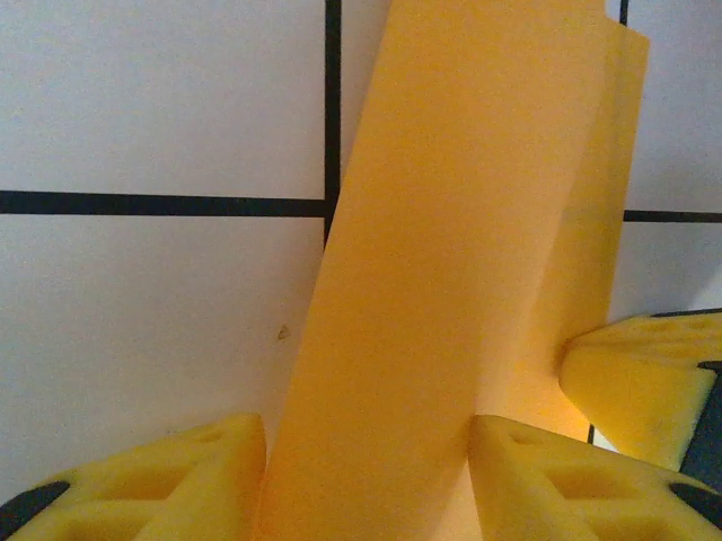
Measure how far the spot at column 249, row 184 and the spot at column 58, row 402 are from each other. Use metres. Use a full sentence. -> Measured in 3D, the distance from the spot at column 249, row 184 to the spot at column 58, row 402 is 0.056 m.
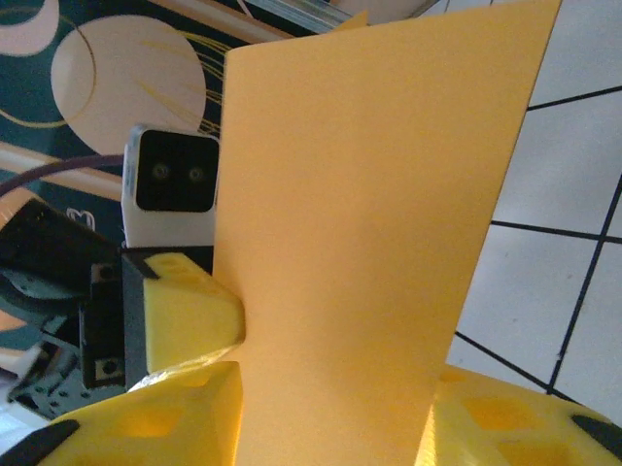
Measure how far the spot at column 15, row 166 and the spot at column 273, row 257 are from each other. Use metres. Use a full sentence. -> Measured in 3D, the distance from the spot at column 15, row 166 to the spot at column 273, row 257 is 0.728 m.
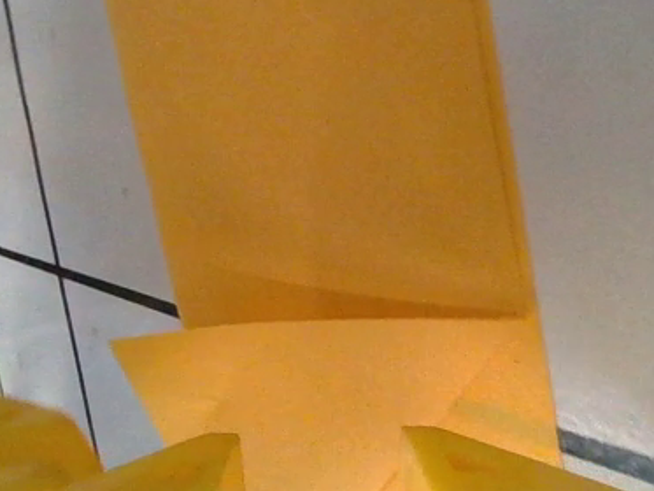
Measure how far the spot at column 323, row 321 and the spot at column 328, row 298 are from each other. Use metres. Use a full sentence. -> Measured in 3D, the distance from the spot at column 323, row 321 to the spot at column 328, row 298 is 0.005 m.
